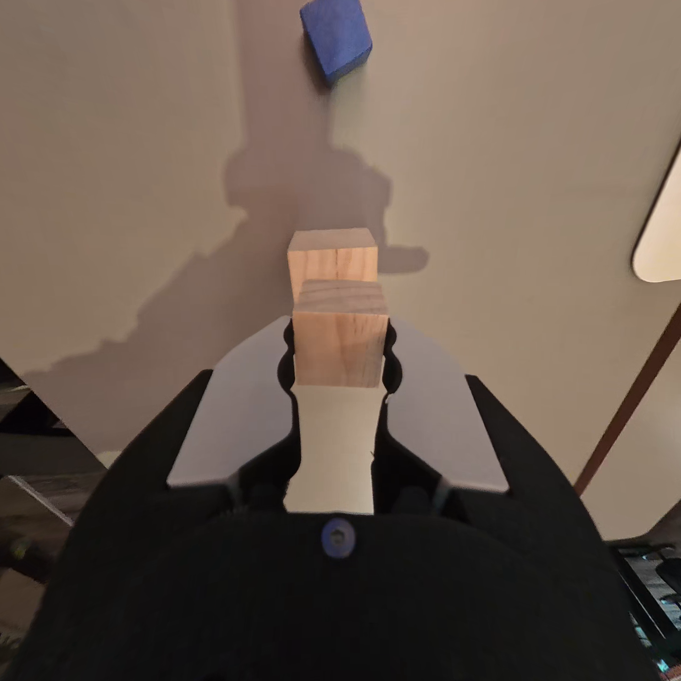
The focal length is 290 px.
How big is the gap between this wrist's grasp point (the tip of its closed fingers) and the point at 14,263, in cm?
24.2

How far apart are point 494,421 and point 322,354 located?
0.071 m

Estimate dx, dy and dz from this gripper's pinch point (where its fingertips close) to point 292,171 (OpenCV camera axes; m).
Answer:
(-0.030, -0.097, 0.036)

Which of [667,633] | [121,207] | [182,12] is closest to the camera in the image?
[182,12]

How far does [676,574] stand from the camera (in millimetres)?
2075

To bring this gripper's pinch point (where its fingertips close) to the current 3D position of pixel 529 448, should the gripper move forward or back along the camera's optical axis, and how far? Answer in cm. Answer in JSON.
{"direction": "back", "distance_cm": 7.4}

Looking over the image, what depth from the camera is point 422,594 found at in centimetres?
4.3

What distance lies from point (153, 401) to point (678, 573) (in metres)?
3.574

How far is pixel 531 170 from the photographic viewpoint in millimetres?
184

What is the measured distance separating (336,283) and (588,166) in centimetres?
18.8

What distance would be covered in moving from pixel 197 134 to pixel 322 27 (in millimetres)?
87

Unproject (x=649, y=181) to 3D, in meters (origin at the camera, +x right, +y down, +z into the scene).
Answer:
(0.206, -0.106, 0.190)

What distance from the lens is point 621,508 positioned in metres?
0.433

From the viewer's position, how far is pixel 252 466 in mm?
64

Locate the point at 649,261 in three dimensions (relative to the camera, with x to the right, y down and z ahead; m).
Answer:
(0.235, -0.060, 0.217)

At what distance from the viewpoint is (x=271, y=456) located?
67 millimetres

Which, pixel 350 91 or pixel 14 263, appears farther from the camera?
pixel 14 263

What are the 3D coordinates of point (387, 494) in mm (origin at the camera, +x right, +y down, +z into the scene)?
(50, 162, 301)

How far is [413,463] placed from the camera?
0.217 ft

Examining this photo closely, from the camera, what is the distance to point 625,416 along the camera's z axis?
318mm

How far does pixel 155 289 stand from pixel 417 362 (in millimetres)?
211

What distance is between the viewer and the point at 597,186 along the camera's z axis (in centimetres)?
19.1

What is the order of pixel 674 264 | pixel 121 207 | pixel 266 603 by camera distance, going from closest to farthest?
pixel 266 603, pixel 121 207, pixel 674 264

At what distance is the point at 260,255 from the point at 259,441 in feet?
0.545

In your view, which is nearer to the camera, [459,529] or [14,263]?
[459,529]

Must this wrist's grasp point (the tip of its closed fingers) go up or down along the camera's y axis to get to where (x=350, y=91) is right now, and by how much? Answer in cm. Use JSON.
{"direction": "up", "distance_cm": 13.0}

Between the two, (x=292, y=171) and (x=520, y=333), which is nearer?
(x=292, y=171)
